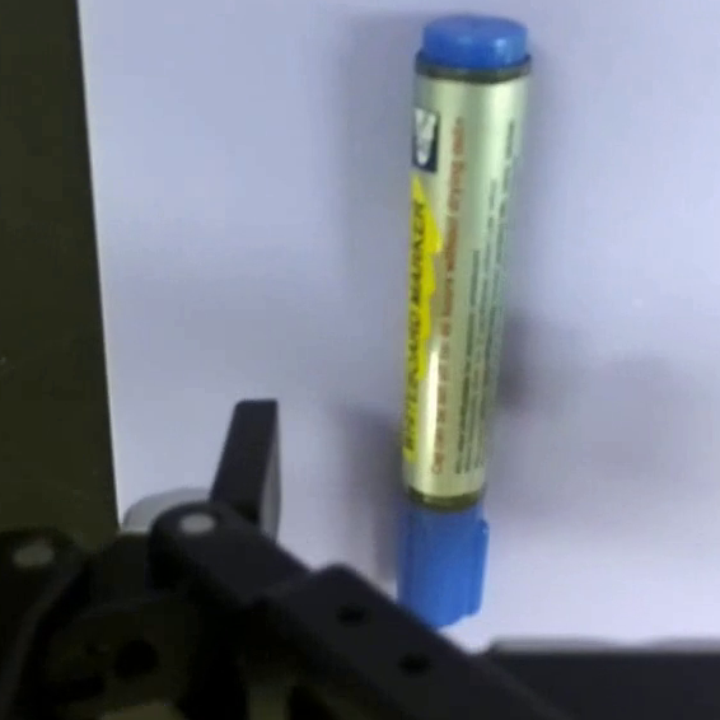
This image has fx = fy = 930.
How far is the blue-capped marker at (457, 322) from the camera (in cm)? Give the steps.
Actual span ≈ 1.9 cm
Edges: (407, 318), (502, 326)
Span in pixels = √((502 − 407)² + (326 − 318)²) = 95 px
Depth = focal length × actual span / span in pixels = 930 × 1.9 / 95 = 18.6 cm
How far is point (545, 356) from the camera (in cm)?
19.7
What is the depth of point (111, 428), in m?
0.204
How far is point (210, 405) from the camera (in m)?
0.201
